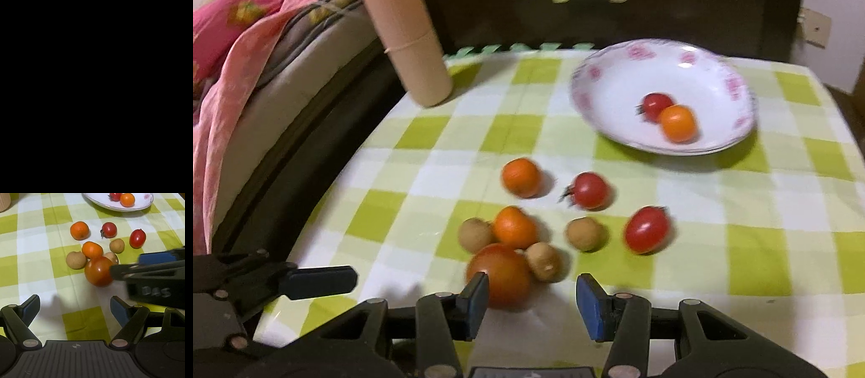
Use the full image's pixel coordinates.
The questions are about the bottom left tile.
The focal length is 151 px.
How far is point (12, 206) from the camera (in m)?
0.315
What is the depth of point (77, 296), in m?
0.213
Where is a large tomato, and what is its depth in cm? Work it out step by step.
Location: (99, 271)
Edges: (97, 286), (99, 256)
Apparent span = √((99 - 97)² + (286 - 256)²) = 30 px
Real span ≈ 4.2 cm
Depth = focal length · real span / apparent span = 151 · 4.2 / 30 = 21.1 cm
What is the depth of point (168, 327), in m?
0.065
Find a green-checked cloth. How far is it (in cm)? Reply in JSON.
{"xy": [28, 240], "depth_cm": 26.3}
